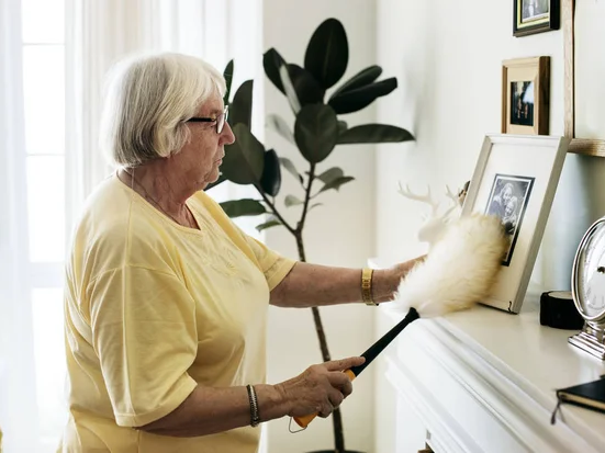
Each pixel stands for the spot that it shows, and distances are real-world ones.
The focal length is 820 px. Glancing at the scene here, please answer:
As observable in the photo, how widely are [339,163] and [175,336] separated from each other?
177cm

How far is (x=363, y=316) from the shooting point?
124 inches

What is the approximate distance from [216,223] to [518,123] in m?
0.65

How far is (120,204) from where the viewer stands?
1.46 m

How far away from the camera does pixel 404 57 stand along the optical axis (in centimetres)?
257

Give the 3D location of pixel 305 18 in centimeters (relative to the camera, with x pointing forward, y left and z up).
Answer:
(298, -1, 76)

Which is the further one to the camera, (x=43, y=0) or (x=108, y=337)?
(x=43, y=0)

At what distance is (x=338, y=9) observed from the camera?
9.80 feet

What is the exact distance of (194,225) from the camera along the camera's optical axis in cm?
166

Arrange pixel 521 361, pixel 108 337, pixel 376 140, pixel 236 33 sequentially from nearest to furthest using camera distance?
1. pixel 521 361
2. pixel 108 337
3. pixel 376 140
4. pixel 236 33

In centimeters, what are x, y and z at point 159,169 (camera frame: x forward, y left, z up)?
(155, 27, 11)

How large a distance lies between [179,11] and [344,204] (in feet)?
3.04

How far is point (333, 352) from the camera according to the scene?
3.15 metres

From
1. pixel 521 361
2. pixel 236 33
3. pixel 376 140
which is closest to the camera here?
pixel 521 361

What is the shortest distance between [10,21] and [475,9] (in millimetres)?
1886

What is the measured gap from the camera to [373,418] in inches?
126

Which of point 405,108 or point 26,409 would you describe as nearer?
point 405,108

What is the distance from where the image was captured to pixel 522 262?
1382 millimetres

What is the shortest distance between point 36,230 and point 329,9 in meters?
1.40

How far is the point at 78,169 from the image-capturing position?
3.00 metres

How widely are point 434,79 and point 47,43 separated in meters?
1.57

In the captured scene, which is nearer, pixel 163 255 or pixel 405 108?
pixel 163 255

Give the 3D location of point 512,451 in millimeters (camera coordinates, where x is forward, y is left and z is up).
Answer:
(1247, -318, -341)
